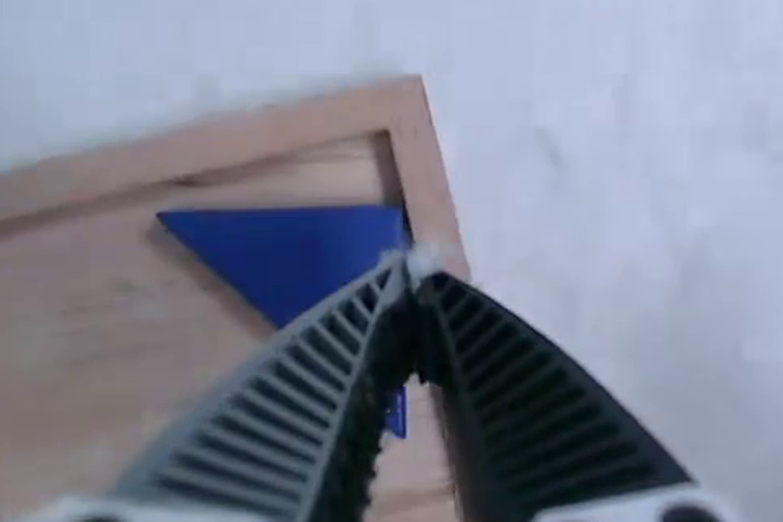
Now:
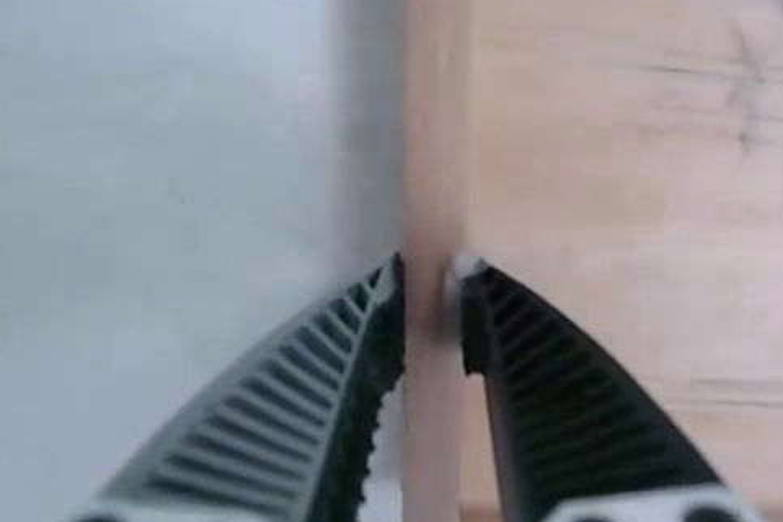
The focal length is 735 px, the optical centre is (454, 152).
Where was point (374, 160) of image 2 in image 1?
out of view
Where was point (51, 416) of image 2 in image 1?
out of view
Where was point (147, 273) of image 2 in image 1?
out of view
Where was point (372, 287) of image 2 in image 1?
out of view
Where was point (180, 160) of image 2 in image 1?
out of view
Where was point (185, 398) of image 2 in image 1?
out of view
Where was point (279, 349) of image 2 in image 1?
on the gripper
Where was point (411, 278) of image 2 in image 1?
out of view
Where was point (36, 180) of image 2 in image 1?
out of view
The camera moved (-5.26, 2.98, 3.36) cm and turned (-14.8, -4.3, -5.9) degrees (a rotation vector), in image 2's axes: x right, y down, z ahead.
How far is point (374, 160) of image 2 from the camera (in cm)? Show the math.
In image 1: out of view, so can't triangulate
Depth: about 13.3 cm
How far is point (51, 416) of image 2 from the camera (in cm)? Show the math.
In image 1: out of view, so can't triangulate
Depth: about 14.3 cm
